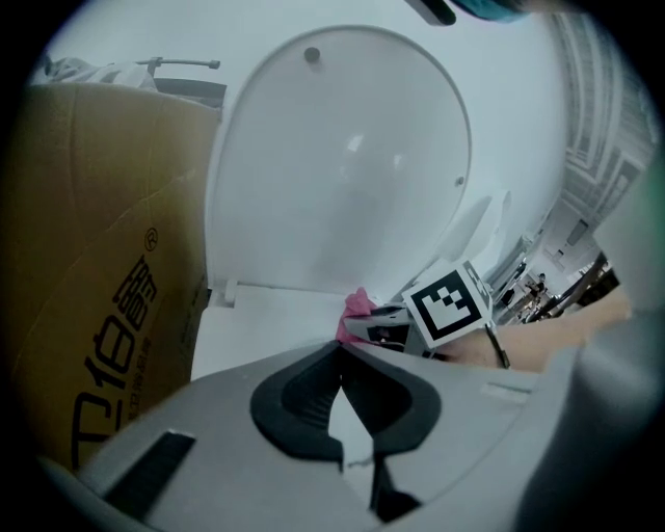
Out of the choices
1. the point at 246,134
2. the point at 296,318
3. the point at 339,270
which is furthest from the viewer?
the point at 339,270

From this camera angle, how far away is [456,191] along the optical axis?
0.726 feet

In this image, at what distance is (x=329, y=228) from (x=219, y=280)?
0.571 feet

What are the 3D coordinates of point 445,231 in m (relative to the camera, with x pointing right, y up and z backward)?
(0.218, 0.066, -0.269)

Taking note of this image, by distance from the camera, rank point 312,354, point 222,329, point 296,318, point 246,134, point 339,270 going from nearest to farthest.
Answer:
point 312,354
point 246,134
point 222,329
point 296,318
point 339,270

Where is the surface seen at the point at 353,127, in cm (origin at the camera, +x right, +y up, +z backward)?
(2.0, 14.4, -13.2)

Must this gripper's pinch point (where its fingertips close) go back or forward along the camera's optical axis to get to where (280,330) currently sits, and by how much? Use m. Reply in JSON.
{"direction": "forward", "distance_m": 0.098}

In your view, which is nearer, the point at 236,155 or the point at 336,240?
the point at 236,155

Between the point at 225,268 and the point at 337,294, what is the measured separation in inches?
7.63

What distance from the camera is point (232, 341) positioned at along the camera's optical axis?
0.17m

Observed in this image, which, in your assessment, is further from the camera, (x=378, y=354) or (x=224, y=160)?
(x=224, y=160)

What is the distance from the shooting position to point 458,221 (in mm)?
629

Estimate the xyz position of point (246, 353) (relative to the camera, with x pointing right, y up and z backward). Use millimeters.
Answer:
(-110, -112, -166)

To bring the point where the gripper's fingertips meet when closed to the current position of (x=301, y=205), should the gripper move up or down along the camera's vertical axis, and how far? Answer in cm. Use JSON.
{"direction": "up", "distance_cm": 12.2}

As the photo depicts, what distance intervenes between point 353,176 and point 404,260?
0.19m

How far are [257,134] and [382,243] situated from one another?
0.22 m

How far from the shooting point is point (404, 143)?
155 mm

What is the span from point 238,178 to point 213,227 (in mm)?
63

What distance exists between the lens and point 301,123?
117 millimetres

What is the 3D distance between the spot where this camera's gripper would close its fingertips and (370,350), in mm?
22

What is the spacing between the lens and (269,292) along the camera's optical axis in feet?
0.76

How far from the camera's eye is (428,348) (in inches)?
5.17

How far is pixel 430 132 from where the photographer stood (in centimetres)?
15.1

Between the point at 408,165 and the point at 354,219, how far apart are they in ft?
0.34

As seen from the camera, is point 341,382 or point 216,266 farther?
point 216,266

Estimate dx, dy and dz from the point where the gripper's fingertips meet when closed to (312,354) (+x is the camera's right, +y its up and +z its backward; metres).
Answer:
(-0.022, -0.001, 0.024)

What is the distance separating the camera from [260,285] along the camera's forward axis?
22.8 centimetres
